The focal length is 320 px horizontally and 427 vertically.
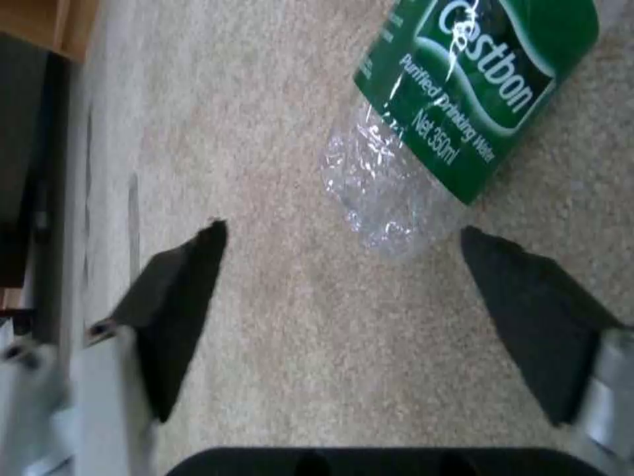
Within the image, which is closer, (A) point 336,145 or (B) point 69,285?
(A) point 336,145

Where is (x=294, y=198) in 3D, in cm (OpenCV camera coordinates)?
(-1.8, -2.4, 24.1)

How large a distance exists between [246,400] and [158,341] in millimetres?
204

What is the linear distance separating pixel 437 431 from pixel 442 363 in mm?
25

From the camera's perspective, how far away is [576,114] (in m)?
0.127

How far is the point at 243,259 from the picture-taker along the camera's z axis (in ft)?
0.926

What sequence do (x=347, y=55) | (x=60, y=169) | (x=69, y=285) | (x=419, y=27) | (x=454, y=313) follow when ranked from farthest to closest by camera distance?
(x=60, y=169), (x=69, y=285), (x=347, y=55), (x=454, y=313), (x=419, y=27)

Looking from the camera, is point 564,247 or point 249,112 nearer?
point 564,247

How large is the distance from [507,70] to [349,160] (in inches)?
2.28

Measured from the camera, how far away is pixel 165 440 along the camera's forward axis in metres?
0.370

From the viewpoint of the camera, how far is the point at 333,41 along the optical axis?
0.224 metres

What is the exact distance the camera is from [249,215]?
28.0cm

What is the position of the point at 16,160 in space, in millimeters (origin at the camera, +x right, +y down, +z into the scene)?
(-907, -182, 965)

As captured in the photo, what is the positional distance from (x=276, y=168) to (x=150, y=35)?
384mm

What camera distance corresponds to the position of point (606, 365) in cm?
7.0

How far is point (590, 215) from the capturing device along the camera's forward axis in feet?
0.402

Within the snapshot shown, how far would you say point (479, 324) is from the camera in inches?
5.79

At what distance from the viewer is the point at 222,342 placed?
0.298 m

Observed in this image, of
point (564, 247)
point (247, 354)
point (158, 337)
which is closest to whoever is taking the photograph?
point (158, 337)

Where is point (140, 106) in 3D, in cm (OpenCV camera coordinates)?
(-28.3, -16.1, 50.9)

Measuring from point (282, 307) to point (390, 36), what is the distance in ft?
0.549

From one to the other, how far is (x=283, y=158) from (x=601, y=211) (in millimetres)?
193

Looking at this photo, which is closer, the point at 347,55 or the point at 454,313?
the point at 454,313
